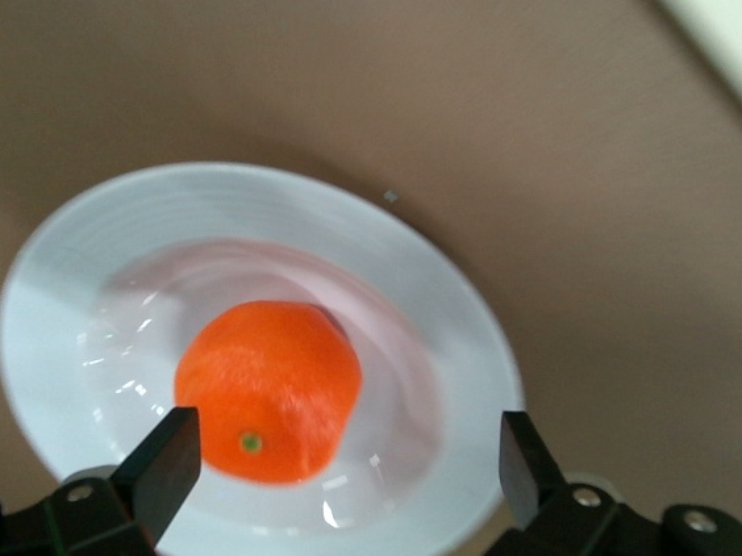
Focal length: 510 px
How far is it from the fingertips to the plate at (392, 267)?
A: 5.9 centimetres
B: 2.6 centimetres
C: 3.9 centimetres
D: 1.7 centimetres
A: 5.9 centimetres
